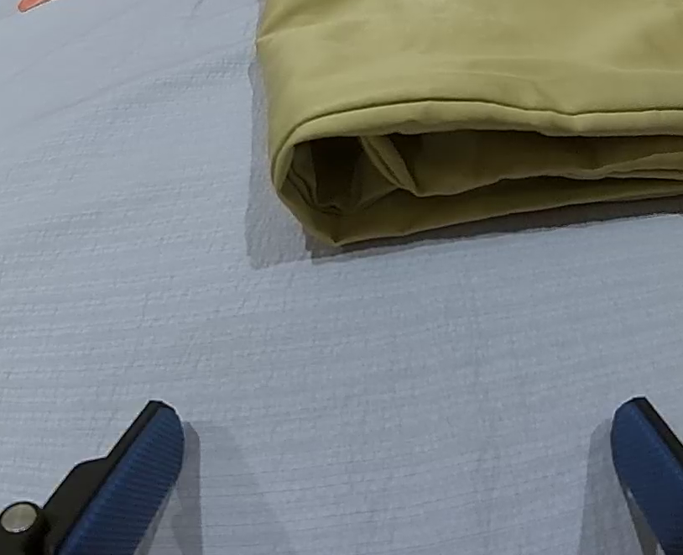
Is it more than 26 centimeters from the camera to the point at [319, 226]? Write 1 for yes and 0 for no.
0
